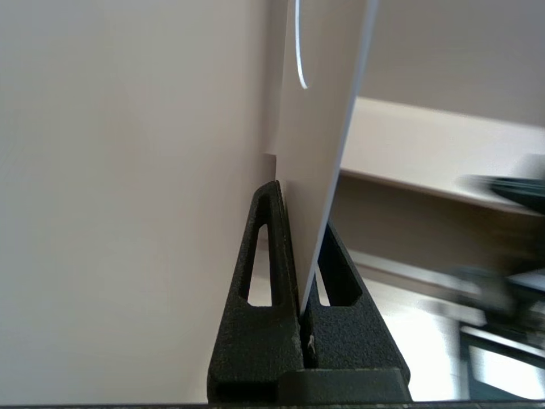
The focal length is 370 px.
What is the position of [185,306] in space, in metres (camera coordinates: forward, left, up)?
(0.751, 0.179, -0.211)

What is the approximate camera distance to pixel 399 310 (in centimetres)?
114.1

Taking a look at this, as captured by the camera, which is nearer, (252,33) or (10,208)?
(10,208)

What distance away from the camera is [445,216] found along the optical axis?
1.445 m

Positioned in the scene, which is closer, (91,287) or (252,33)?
(91,287)

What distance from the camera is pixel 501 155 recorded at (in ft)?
3.822

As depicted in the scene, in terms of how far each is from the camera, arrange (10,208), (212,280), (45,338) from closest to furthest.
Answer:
(10,208)
(45,338)
(212,280)

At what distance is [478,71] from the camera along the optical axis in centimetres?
121.3

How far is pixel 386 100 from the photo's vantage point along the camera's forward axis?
52.95 inches

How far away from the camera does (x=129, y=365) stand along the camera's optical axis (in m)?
0.549

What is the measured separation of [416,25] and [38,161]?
120.1 centimetres

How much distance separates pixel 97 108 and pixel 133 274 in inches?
9.41

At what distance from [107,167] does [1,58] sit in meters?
0.160

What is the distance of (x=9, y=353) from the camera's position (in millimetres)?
320

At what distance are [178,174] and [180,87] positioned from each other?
0.134 meters

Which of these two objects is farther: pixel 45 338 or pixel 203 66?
pixel 203 66

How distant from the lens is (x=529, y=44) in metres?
1.136

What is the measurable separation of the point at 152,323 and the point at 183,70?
0.407 metres

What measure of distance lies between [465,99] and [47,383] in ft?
4.508

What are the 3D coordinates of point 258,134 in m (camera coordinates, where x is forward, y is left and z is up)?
(0.993, 0.040, 0.185)

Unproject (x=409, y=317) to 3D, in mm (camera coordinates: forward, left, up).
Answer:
(1137, -412, -343)

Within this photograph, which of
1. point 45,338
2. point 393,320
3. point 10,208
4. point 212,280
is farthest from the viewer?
point 393,320

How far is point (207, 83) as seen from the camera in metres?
0.624
